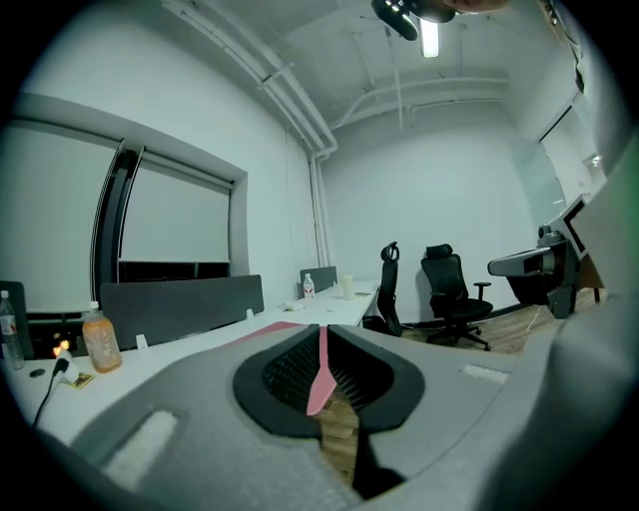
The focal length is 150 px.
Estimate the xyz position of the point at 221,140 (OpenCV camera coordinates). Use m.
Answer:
(-0.678, -0.770, 0.777)

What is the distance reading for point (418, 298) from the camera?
170.8 centimetres

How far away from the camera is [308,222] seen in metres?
1.768

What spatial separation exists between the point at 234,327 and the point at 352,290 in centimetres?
80.0

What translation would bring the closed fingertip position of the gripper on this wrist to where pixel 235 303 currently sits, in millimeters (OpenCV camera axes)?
(-458, 221, 601)

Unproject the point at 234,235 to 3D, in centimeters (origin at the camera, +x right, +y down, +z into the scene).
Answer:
(-62.5, -12.5, 100.3)

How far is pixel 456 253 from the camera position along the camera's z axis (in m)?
1.522

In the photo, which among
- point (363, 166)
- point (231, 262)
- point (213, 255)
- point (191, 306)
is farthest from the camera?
point (363, 166)

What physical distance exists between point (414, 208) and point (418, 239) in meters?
0.415

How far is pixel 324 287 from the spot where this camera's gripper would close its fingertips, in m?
1.574

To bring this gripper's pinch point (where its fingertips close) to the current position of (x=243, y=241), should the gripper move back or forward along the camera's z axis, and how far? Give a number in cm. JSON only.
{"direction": "forward", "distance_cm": 84.2}

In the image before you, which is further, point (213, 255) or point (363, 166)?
point (363, 166)

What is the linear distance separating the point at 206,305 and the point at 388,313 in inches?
45.81

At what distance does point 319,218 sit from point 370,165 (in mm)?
1156

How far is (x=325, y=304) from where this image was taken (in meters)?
0.992

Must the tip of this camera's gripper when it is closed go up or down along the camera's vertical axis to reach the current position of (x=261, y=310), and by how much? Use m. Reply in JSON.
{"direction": "down", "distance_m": 0.309}

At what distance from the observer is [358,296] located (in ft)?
3.624

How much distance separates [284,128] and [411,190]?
72.79 inches

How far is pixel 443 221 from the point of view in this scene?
62.85 inches

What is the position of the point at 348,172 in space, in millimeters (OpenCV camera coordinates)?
(444, -1237, 2137)

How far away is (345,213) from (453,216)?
147.8 cm

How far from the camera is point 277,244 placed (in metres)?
1.212

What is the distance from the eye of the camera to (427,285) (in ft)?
5.473

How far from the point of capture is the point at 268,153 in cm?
123.3

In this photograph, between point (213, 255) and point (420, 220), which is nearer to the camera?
point (213, 255)

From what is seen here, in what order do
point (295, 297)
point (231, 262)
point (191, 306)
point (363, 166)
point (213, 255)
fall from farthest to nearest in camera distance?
point (363, 166), point (295, 297), point (231, 262), point (213, 255), point (191, 306)

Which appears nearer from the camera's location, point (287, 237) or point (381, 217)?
point (287, 237)
